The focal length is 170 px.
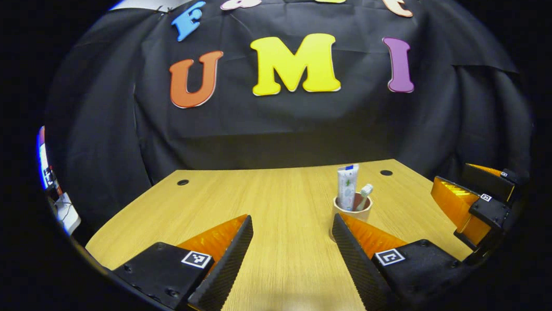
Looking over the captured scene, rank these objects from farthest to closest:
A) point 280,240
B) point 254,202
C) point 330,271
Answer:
1. point 254,202
2. point 280,240
3. point 330,271

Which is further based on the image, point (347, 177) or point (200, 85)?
point (200, 85)

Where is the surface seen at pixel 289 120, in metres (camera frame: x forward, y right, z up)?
(0.633, 0.051, 0.155)

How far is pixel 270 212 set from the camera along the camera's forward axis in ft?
1.46

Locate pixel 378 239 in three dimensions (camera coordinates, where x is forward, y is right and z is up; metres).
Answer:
(0.088, 0.071, -0.070)

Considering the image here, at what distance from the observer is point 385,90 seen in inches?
21.71

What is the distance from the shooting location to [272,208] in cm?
46.4

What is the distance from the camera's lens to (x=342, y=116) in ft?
2.00

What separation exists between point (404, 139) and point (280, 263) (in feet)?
2.51

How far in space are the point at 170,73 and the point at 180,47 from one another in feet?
0.55

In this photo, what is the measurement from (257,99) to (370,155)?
560 millimetres

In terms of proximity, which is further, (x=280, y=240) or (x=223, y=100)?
(x=223, y=100)

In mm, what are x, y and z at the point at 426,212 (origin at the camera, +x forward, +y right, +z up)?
(296, 412, -188)

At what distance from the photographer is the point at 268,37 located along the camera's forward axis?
1.744 ft

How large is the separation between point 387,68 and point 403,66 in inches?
4.06

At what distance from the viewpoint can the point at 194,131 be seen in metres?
0.69

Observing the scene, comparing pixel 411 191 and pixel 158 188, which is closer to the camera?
pixel 411 191

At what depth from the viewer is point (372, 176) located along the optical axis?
552mm

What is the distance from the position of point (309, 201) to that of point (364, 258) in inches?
16.60

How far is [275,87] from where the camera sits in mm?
604

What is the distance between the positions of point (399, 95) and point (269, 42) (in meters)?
0.63

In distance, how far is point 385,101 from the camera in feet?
1.86

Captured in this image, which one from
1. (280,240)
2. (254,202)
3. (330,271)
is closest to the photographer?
(330,271)
